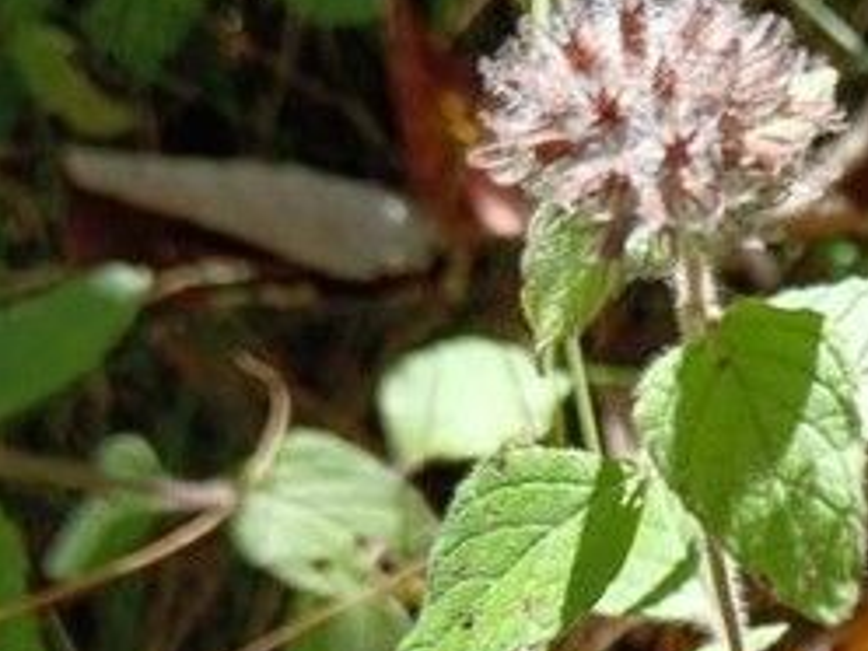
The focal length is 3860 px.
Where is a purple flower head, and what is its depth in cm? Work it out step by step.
Pixel: (659, 110)
Opposite edges: (484, 92), (838, 131)
Span in pixels = √((838 - 484)² + (131 - 92)²) = 356 px
Actual span ≈ 2.7 cm
Distance = focal length × actual span / span in pixels = 3860 × 2.7 / 356 = 29.3 cm
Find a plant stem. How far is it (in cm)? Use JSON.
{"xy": [715, 554], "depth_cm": 31.2}
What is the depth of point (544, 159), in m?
0.291
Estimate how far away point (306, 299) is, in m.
0.434
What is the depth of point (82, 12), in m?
0.440
